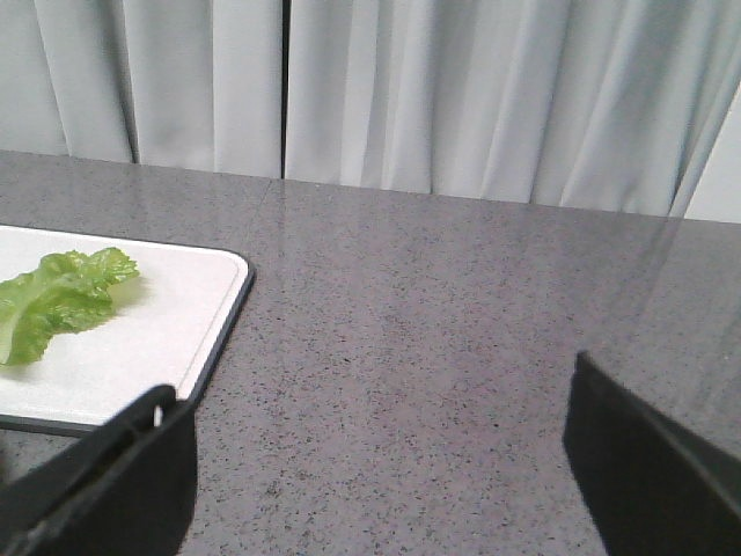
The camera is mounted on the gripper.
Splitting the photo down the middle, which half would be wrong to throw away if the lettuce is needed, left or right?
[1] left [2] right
[1] left

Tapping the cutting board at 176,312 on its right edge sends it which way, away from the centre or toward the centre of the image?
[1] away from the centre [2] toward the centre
[1] away from the centre

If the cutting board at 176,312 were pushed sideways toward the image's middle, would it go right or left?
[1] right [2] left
[1] right

